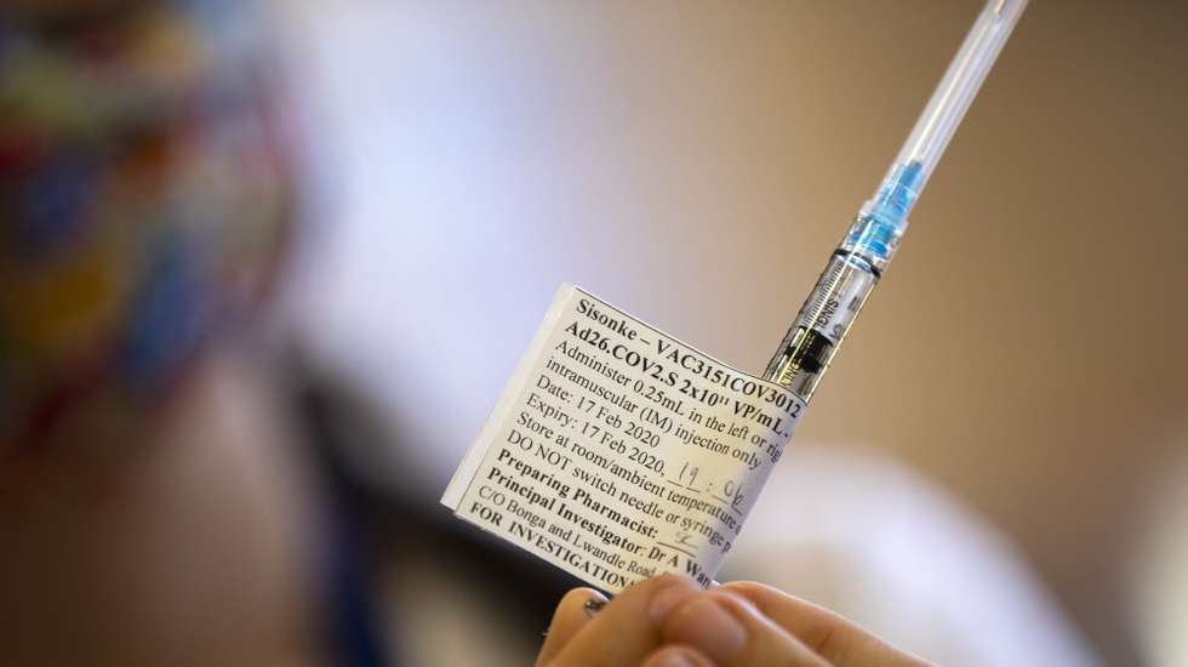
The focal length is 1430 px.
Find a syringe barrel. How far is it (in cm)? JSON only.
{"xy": [822, 323], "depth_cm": 19.9}
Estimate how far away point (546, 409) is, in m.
0.19
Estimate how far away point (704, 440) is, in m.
0.19
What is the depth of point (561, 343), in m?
0.20
